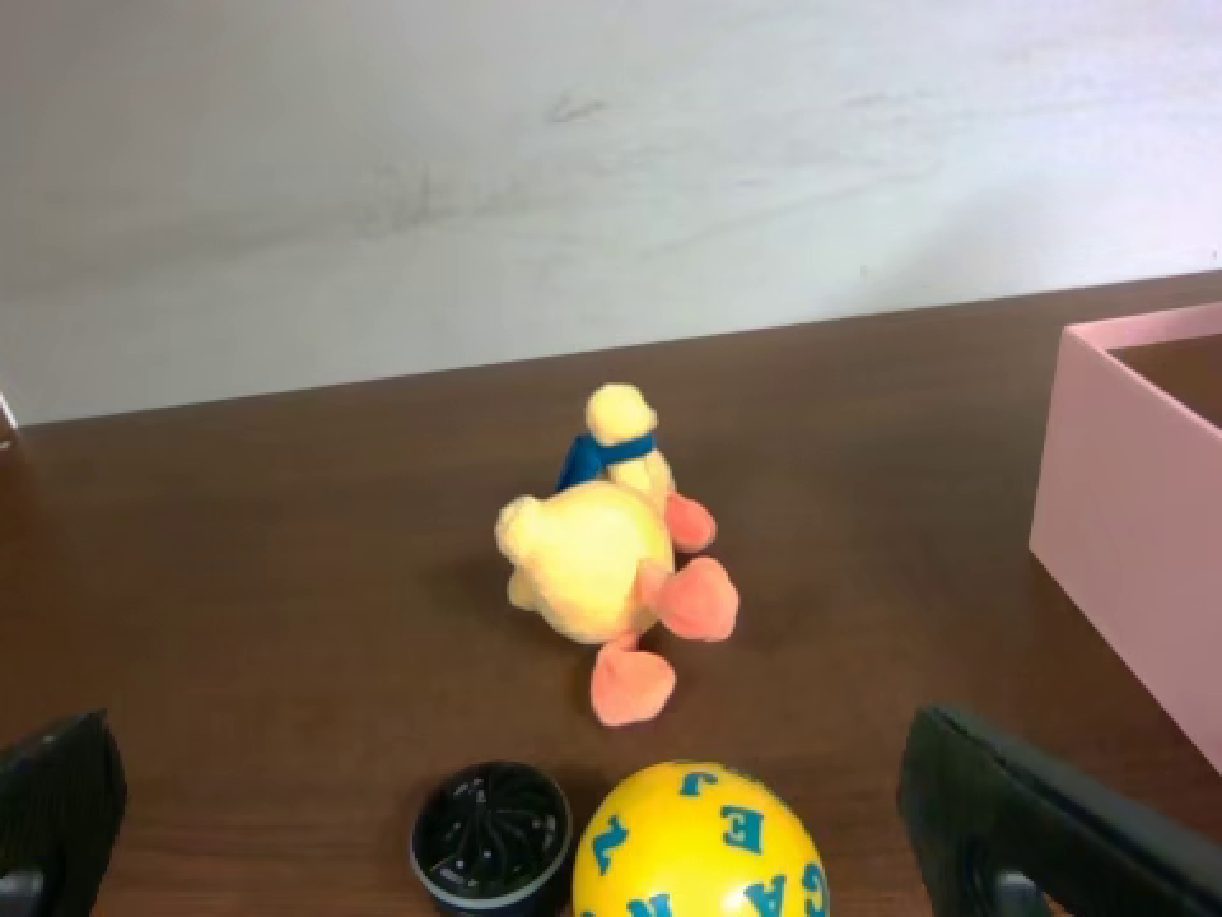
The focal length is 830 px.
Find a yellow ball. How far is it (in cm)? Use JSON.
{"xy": [698, 849], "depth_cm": 20.8}
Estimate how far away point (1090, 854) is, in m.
0.065
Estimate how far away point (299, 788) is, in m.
0.317
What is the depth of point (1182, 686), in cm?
26.2
